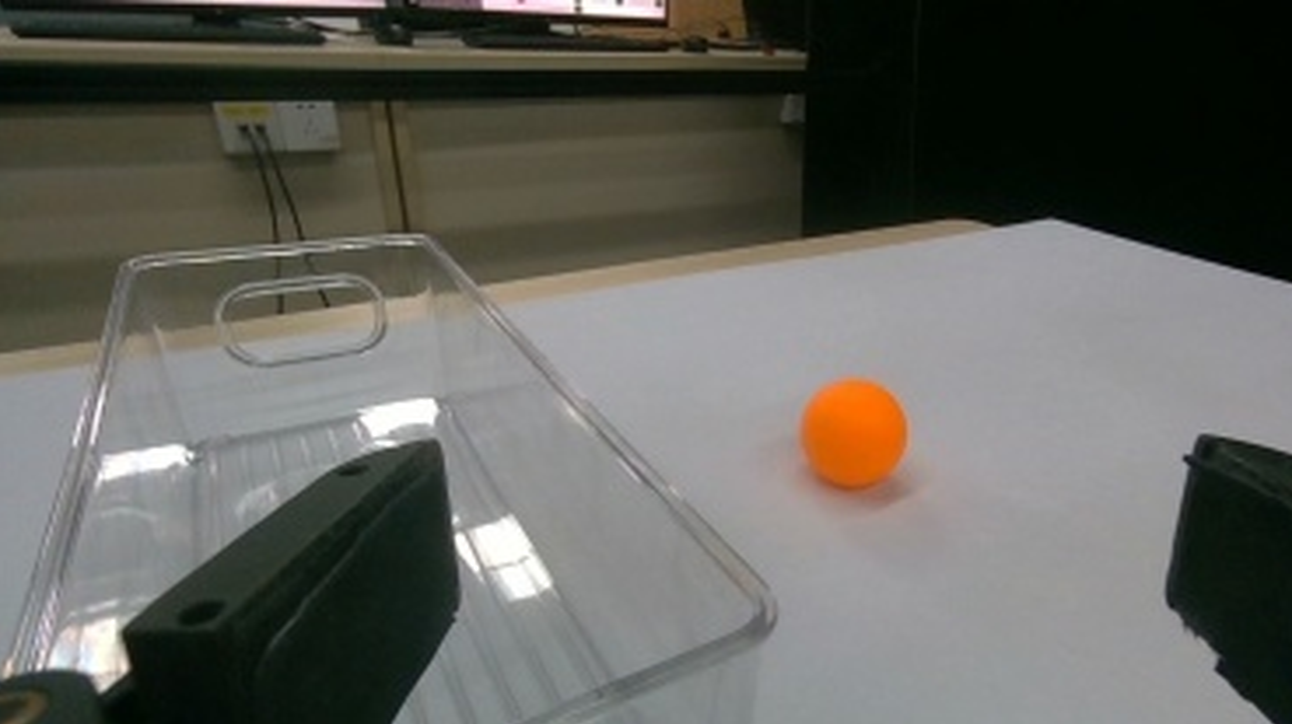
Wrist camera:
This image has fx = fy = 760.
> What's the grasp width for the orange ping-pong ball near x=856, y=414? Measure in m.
0.037 metres
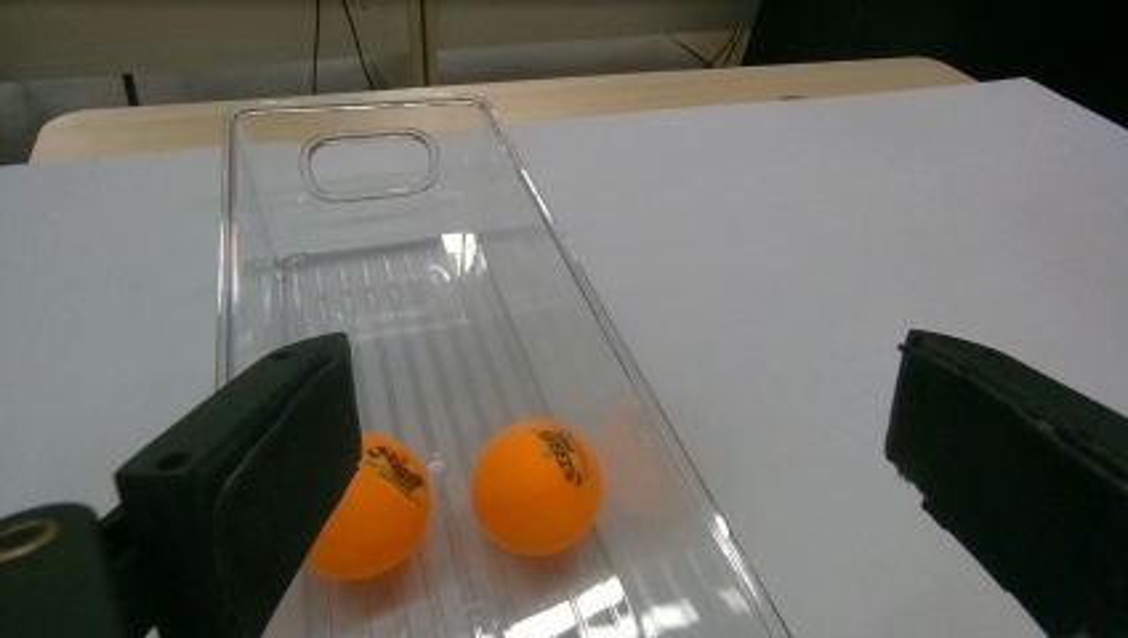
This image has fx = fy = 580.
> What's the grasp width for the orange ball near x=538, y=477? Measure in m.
0.038 metres
